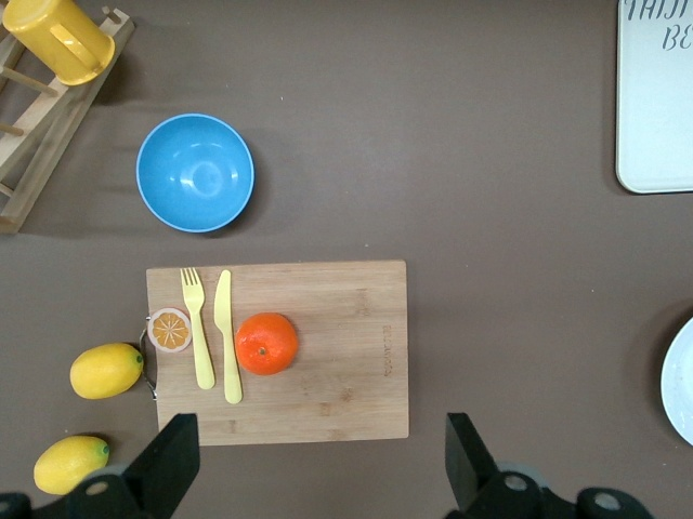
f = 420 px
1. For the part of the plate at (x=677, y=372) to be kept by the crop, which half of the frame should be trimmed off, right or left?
Left.
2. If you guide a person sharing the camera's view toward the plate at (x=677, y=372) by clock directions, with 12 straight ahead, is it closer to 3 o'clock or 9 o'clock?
3 o'clock.
